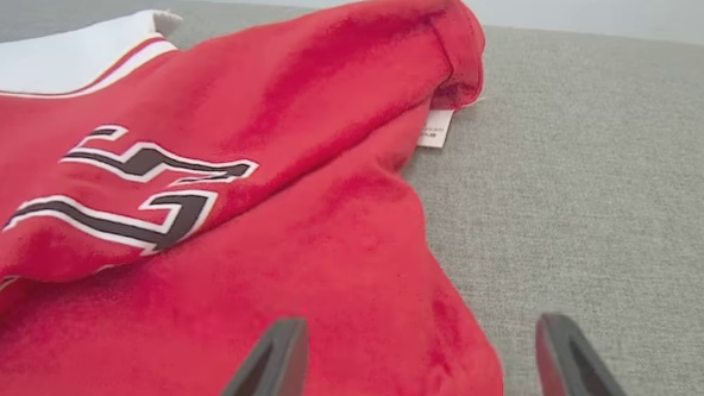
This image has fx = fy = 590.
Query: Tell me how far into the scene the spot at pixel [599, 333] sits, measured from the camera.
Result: 19.1 cm
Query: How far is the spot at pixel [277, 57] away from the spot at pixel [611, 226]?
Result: 15.7 cm
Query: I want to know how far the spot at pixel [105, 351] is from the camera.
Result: 18.9 cm
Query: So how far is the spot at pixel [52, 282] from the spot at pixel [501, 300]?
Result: 14.6 cm
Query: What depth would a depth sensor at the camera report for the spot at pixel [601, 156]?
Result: 28.0 cm
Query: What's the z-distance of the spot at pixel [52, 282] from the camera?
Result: 19.2 cm
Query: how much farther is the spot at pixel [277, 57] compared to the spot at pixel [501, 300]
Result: 6.1 cm
